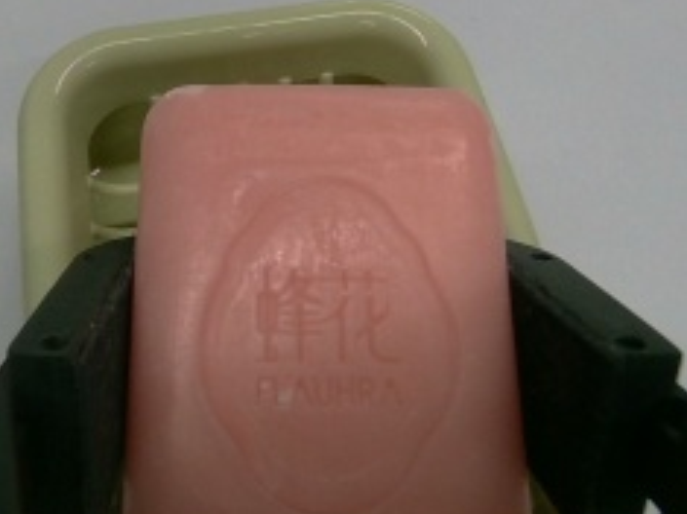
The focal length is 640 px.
Determine the distance from point (10, 281) to the pink soap bar located at (323, 337).
A) 8.3 cm
B) 15.5 cm

A

depth from camera for the pink soap bar located at (323, 337)
A) 27.5 cm
B) 4.1 cm
C) 7.7 cm
D) 14.5 cm

C

Is the camera closer to the pale green soap dish located at (62, 103) than to point (165, 124)?
A) Yes
B) No

B

Estimate how far from the lens point (285, 319) is.
A) 29.1 cm
B) 14.9 cm
C) 7.6 cm
D) 56.7 cm

C

Tell me which of point (407, 439) and point (10, 281) is more distant from the lens.
A) point (10, 281)
B) point (407, 439)

A

Given point (235, 357) and point (355, 42), return the one closer to the camera.
A) point (355, 42)
B) point (235, 357)

B

Next, the distance between point (235, 357) and the pale green soap dish located at (62, 103).
A) 6.3 cm
B) 13.4 cm

A

